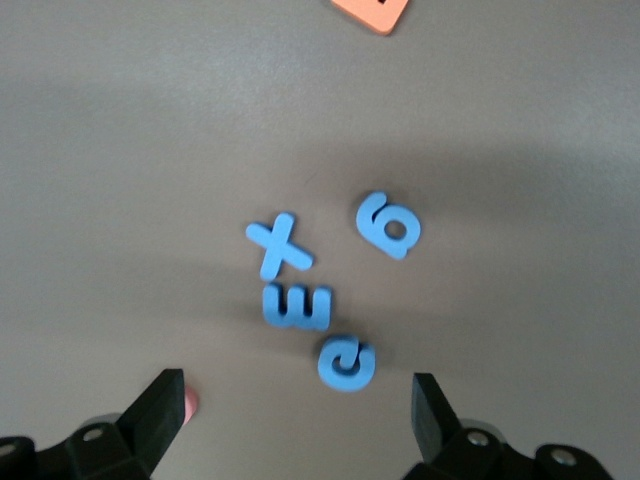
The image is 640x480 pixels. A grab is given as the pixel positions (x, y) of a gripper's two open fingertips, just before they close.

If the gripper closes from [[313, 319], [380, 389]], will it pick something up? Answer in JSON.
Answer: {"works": false, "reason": "blocked"}

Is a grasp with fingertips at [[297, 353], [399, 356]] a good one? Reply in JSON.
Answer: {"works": true}

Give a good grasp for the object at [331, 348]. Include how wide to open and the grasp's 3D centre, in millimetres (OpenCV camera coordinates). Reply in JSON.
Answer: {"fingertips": [[302, 355], [394, 364]], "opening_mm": 53, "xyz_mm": [14, 66, 222]}

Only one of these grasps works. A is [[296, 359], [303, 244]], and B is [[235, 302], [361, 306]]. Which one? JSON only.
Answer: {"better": "B", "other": "blocked"}

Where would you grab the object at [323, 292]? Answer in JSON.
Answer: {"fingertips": [[249, 304], [346, 308]]}

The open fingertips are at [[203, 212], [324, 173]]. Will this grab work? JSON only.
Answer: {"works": false, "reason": "misses"}

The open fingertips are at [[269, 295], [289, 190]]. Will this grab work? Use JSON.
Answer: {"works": false, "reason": "blocked"}

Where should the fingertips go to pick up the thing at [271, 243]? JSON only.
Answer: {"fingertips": [[247, 276], [325, 240]]}

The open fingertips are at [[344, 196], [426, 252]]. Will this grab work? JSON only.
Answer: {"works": true}

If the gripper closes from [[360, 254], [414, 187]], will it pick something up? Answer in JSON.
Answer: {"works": true}

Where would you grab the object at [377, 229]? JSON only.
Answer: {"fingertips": [[361, 258], [414, 185]]}

